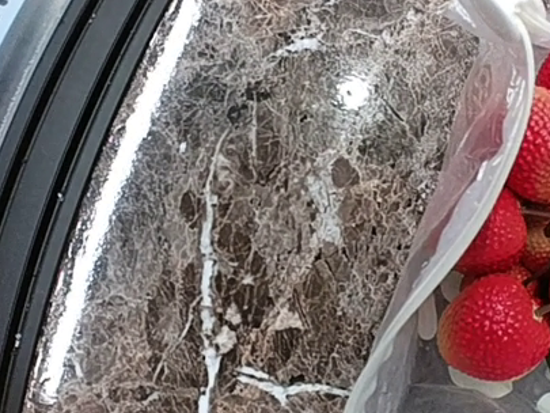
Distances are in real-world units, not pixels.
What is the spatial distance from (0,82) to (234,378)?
21.4cm

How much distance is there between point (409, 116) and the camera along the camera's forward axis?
261 mm

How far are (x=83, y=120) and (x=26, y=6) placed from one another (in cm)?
8.8

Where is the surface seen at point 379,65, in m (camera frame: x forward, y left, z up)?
(0.262, -0.061, 0.084)

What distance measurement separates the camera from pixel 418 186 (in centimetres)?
25.7

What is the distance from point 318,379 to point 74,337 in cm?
13.5

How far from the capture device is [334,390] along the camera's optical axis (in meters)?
0.241

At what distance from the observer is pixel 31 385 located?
22.2cm

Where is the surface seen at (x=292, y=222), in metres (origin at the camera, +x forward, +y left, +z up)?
(0.247, -0.009, -0.008)

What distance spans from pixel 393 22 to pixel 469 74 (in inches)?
2.30

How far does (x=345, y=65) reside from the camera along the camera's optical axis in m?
0.260

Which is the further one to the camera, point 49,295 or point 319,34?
point 319,34

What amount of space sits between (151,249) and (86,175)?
5.4 cm

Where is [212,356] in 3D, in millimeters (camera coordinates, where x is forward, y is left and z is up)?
(235, 34, -79)

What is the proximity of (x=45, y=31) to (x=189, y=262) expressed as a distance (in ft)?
0.525

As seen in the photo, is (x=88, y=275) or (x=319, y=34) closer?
(x=88, y=275)

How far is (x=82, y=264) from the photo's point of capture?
9.14 inches

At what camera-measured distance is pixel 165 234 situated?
0.239 m

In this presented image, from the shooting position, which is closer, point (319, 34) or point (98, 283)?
point (98, 283)

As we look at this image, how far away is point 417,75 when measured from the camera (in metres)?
0.265

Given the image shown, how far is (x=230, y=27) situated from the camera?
0.834 feet
